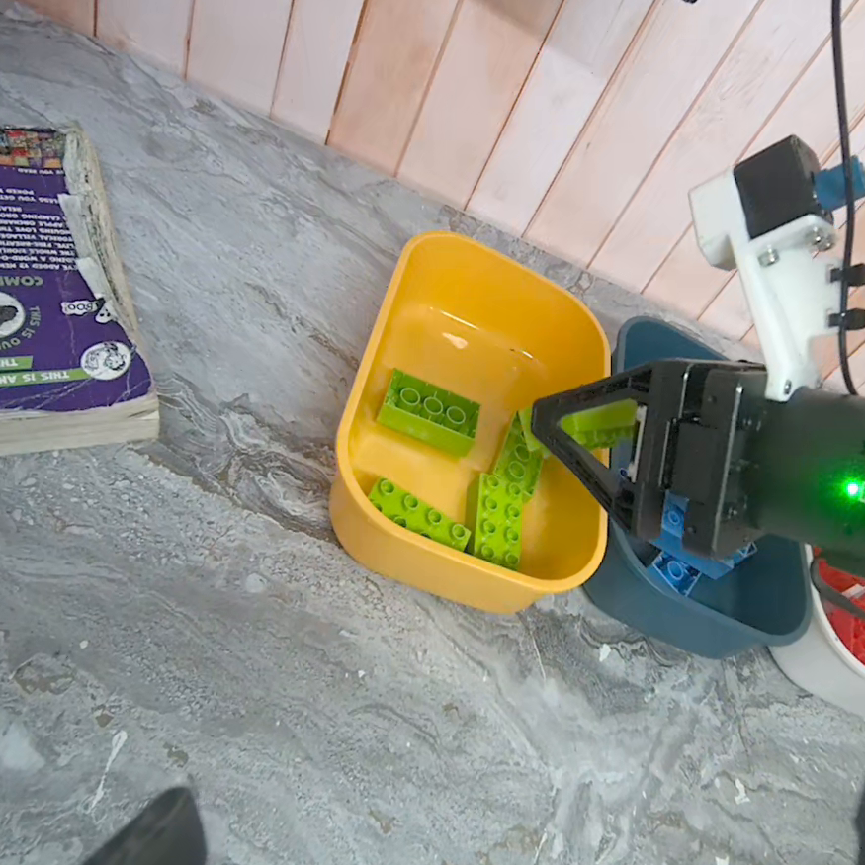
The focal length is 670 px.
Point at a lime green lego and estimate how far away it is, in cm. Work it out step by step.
Position in the image: (421, 408)
Edges: (384, 395), (475, 434)
Span in pixels = √((475 − 384)² + (434 − 395)²) = 99 px
Real span ≈ 6.5 cm
Distance = focal length × real span / span in pixels = 670 × 6.5 / 99 = 44.0 cm
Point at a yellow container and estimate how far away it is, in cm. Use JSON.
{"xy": [480, 326], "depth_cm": 52.6}
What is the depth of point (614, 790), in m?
0.382
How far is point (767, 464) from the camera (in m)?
0.251
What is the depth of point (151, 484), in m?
0.350
